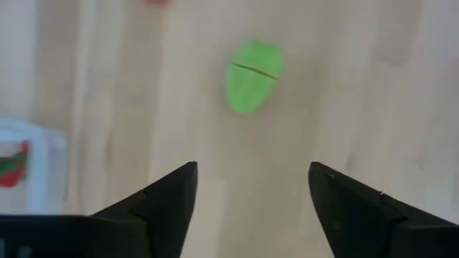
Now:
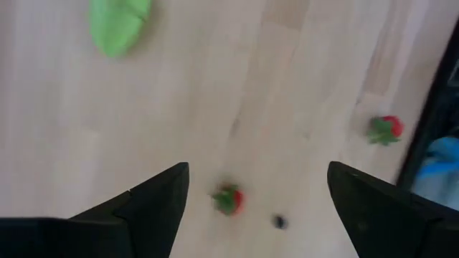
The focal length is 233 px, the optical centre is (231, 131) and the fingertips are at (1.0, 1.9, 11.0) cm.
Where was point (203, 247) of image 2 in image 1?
out of view
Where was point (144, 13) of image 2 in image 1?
[275, 76]
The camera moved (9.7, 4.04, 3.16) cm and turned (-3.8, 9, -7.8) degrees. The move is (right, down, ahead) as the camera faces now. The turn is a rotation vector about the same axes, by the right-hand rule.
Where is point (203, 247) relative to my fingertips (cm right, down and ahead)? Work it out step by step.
In image 1: out of view, so can't triangulate
Depth by eye ≈ 28.8 cm
Right of the camera ≈ -3.5 cm
Down from the camera ≈ 14.5 cm
From the fingertips = (right, down, depth) − fingertips = (-3.5, 14.5, 28.8) − (1.0, 1.9, 11.0) = (-4.5, 12.6, 17.8) cm
Between the fingers? no
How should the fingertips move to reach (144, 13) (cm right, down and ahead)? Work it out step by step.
In image 1: (275, 76)
Lens distortion: small
Corrected for the turn = (275, 76) rotated by (3.8, -9, 7.8) degrees = (246, 65)
Parallax in x = 246 − 144 = 102 px
Pixels from centre = 246 − 231 = 15 px
Depth = (focal length × move right − pixels from centre × move ahead) / parallax = (233 × 9.7 − 15 × 3.16) / 102 = (2260.1 − 47.4) / 102 = 2212.7 / 102 = 21.7 cm
Right of the camera = (x − centre x) × depth / focal length = (144 − 231) × 21.7 / 233 = -8.1 cm
Down from the camera = (y − centre y) × depth / focal length = (13 − 131) × 21.7 / 233 = -11.0 cm
From the fingertips = (right, down, depth) − fingertips = (-8.1, -11.0, 21.7) − (1.0, 1.9, 11.0) = (-9.1, -12.9, 10.7) cm
Between the fingers? no
